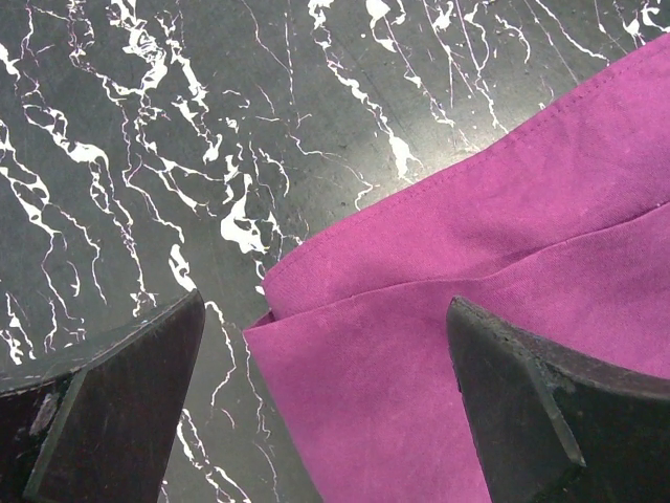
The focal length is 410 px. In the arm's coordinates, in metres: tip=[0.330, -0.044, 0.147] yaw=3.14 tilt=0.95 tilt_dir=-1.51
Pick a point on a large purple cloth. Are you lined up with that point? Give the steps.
Large purple cloth: at (545, 230)
Going straight down, the gripper lands at: (334, 301)
Error right in the image ≈ 0.097 m
Error up in the image ≈ 0.033 m
Image right, in the arm's axes = (cos(yaw), sin(yaw)) = (cos(3.14), sin(3.14)) = (-1.000, 0.002)
Image up, in the arm's axes = (-sin(yaw), cos(yaw)) = (-0.002, -1.000)
Move = error right * image right + error up * image up = 0.097 * (-1.000, 0.002) + 0.033 * (-0.002, -1.000) = (-0.097, -0.033) m
Goal = tip + move = (0.330, -0.044) + (-0.097, -0.033) = (0.233, -0.077) m
Length of the move = sqrt((-0.097)^2 + (-0.033)^2) = 0.102 m
Lined up (within 0.02 m)? 0.102 >= 0.02, so no
